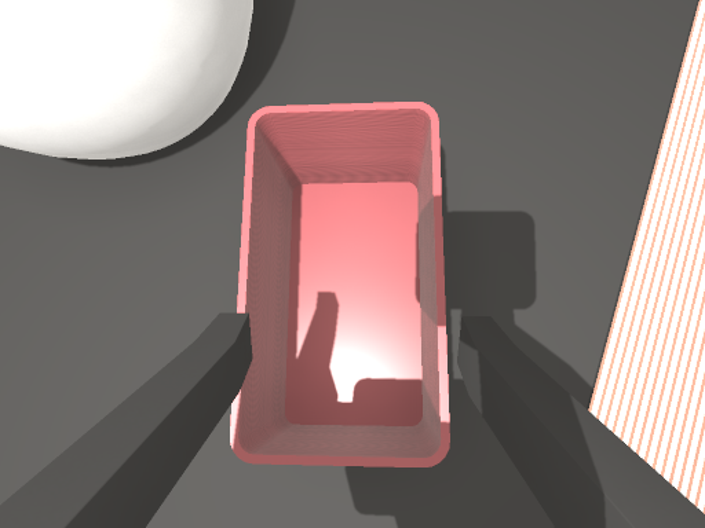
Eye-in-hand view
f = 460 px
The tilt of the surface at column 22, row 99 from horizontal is 88 deg.
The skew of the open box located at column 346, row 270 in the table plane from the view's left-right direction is 90 deg.
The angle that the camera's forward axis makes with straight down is 12 deg.
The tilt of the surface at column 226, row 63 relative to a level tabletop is 74 deg.
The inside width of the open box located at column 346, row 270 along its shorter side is 70 mm.
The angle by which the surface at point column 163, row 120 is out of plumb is 14 deg.
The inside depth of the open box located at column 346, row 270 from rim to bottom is 77 mm.
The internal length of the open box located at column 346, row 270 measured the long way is 130 mm.
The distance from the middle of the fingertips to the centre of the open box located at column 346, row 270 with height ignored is 28 mm.
